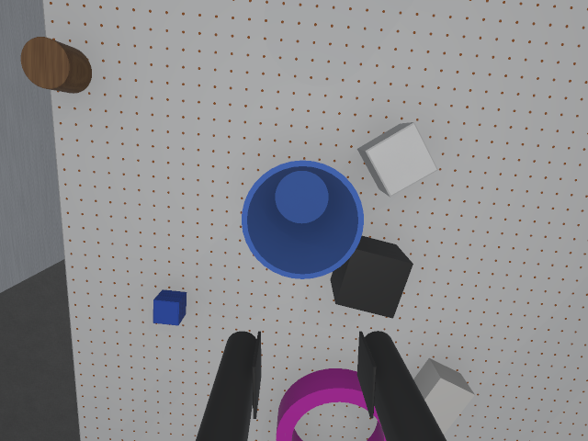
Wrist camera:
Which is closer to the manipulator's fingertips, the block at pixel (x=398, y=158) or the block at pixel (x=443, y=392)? The block at pixel (x=398, y=158).
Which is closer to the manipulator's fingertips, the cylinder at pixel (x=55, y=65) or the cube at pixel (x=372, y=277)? The cube.
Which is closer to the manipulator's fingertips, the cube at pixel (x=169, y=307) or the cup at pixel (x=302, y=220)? The cup.
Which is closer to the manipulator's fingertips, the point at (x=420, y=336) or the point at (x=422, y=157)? The point at (x=422, y=157).
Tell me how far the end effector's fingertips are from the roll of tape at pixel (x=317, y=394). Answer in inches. About 5.8 in.
